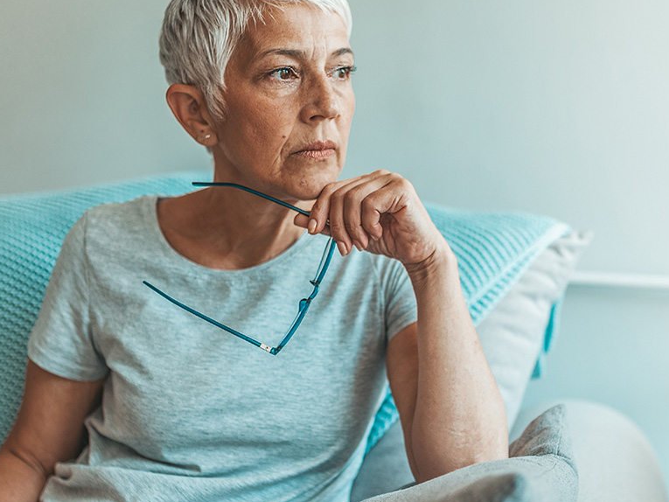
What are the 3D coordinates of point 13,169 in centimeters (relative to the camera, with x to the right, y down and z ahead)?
(-68, -17, 177)

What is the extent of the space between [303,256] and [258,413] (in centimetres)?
20

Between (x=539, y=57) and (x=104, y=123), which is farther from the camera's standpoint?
(x=104, y=123)

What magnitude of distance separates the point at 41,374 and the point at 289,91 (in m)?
0.50

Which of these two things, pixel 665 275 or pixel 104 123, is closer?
pixel 665 275

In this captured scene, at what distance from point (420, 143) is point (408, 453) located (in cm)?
74

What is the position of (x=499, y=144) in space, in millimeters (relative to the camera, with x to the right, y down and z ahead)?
(303, -195, 1474)

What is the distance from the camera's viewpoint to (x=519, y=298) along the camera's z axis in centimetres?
123

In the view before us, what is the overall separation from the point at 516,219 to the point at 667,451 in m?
0.56

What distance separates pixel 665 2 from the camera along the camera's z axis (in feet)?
4.40

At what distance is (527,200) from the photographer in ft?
4.84

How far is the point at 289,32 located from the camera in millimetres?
944

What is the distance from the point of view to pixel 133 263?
1.06 m

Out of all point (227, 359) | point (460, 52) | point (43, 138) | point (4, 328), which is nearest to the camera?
point (227, 359)

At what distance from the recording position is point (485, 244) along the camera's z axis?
1187 mm

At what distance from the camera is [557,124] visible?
4.69ft

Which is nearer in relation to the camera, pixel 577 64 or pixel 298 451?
pixel 298 451

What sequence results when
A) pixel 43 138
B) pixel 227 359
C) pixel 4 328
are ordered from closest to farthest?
pixel 227 359, pixel 4 328, pixel 43 138

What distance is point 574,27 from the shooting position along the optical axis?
55.1 inches

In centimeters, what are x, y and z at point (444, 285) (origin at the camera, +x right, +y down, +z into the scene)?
(12, 4, 90)

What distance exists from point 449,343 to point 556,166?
26.4 inches

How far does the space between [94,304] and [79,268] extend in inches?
2.2

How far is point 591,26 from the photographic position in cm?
139
